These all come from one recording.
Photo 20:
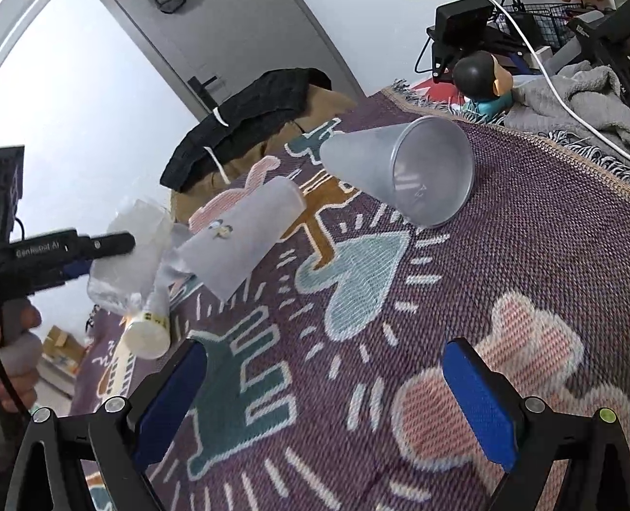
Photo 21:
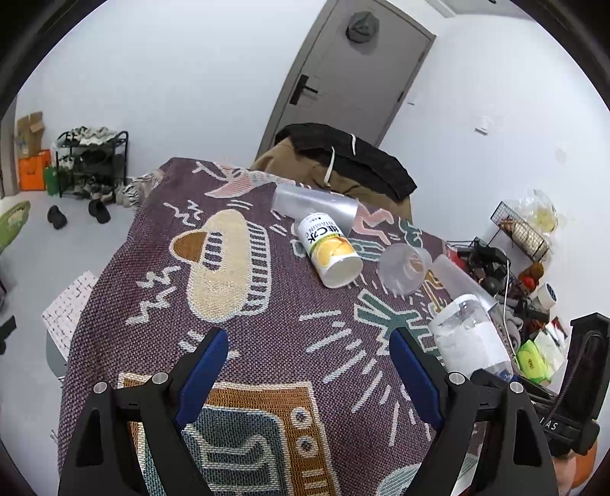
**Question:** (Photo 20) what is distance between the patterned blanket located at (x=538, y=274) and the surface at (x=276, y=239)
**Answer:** 0.268 m

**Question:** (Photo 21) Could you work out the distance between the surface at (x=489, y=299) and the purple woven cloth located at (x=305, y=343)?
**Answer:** 0.409 m

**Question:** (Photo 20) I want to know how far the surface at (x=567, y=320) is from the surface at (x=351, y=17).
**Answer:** 1.427 m

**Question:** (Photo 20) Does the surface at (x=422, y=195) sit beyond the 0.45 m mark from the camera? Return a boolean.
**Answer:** false

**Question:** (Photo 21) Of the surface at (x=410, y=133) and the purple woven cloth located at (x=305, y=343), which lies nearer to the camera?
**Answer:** the purple woven cloth located at (x=305, y=343)

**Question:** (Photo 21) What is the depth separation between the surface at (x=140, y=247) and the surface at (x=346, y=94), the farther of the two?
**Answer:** 1.121 m

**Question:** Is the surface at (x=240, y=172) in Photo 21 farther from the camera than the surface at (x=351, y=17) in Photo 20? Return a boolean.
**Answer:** false

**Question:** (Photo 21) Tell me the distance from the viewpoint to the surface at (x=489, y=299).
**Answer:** 0.382 m

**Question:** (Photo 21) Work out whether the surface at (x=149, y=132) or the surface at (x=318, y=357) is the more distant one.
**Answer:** the surface at (x=149, y=132)

